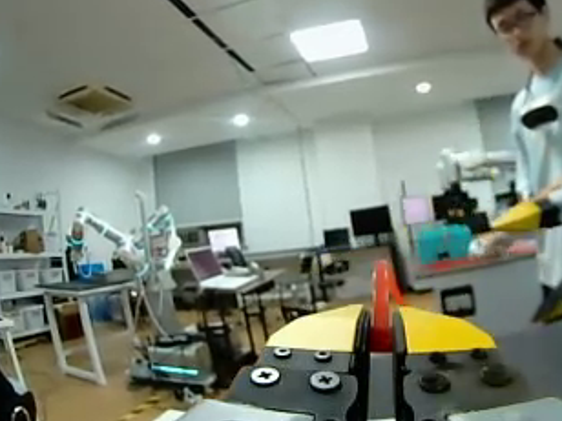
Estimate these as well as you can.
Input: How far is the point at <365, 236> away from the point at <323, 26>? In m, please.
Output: It comes to 2.63 m.
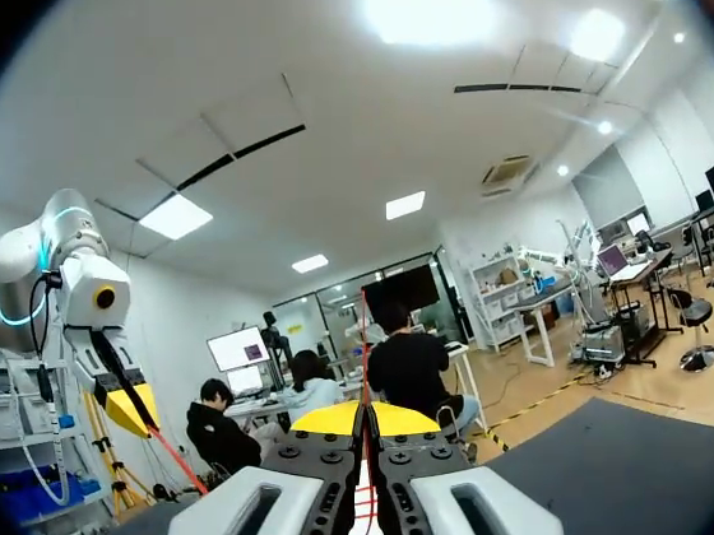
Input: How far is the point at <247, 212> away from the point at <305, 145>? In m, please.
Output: It comes to 1.07 m.
